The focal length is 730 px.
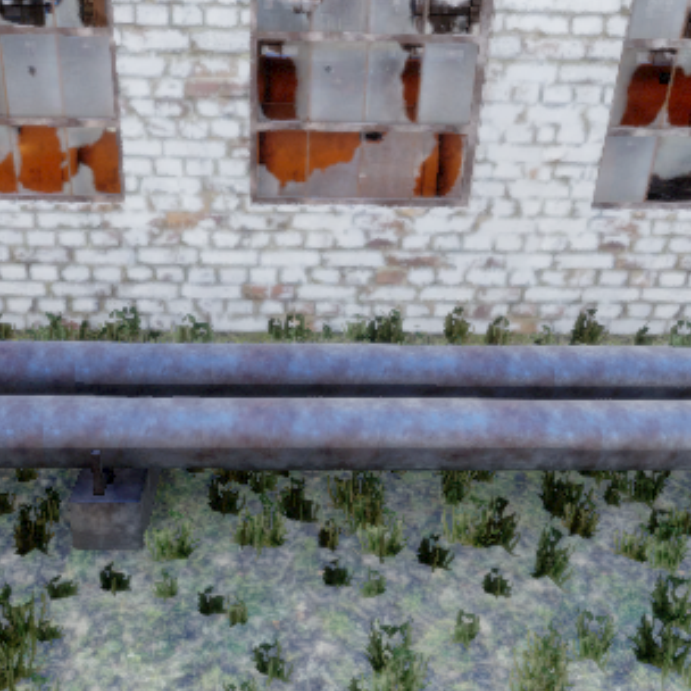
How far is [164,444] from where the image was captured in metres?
5.62

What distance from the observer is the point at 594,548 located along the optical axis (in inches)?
258

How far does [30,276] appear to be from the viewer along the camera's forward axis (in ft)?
31.0

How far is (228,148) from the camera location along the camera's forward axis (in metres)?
9.00

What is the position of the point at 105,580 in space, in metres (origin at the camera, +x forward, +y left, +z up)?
(5.58, 1.89, -1.82)

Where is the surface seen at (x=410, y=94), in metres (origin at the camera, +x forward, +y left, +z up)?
(22.26, -1.88, 7.73)

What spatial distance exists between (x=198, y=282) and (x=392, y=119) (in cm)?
485

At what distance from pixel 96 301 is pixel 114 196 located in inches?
57.9

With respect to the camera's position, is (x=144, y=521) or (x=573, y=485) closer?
(x=144, y=521)

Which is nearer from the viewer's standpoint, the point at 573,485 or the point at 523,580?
the point at 523,580

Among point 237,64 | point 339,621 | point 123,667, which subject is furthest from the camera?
point 237,64

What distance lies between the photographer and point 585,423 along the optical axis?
603 cm

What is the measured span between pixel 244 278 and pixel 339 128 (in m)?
2.34

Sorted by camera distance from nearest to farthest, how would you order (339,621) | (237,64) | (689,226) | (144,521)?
(339,621) < (144,521) < (237,64) < (689,226)

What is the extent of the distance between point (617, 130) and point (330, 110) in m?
4.84

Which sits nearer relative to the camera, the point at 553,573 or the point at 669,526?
the point at 553,573

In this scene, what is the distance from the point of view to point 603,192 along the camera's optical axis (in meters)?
12.8

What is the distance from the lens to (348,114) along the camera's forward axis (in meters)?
12.3

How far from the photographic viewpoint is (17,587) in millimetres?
5590

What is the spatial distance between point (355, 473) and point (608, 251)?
18.2 ft

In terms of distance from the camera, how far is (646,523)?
6.91m

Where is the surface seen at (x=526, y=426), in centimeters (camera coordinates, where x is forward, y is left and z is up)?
(596, -140, -63)

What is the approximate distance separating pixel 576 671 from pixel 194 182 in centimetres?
679
